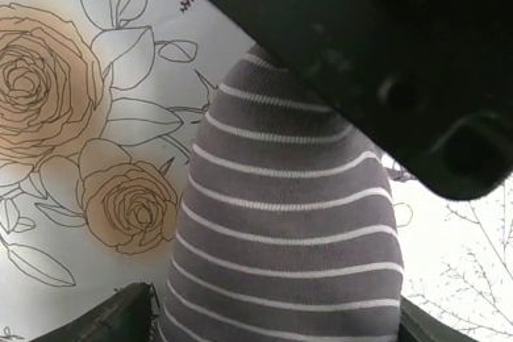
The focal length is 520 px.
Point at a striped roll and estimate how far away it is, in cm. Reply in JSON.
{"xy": [287, 274], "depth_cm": 10.1}
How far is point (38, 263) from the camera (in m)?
0.14
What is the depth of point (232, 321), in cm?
10.7
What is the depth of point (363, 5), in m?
0.04
